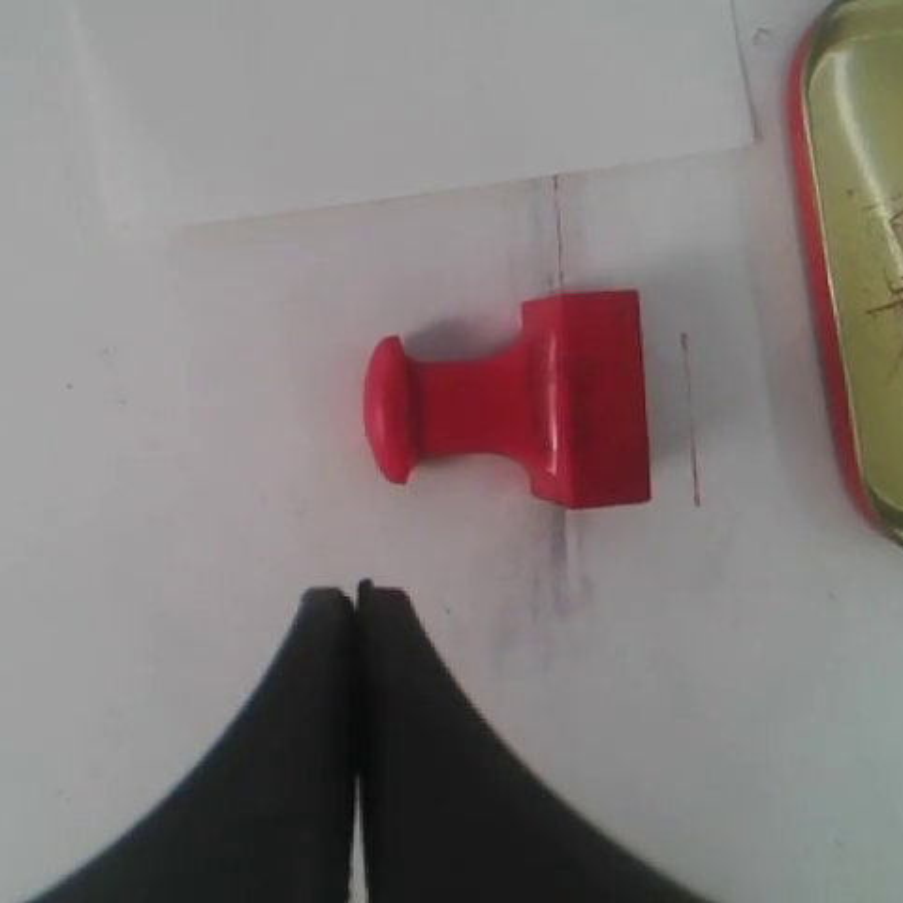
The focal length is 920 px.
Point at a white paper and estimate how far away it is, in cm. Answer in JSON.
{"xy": [234, 108], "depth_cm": 18.0}
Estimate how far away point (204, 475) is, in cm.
17.8
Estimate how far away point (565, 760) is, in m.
0.20
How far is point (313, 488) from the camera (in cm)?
18.4
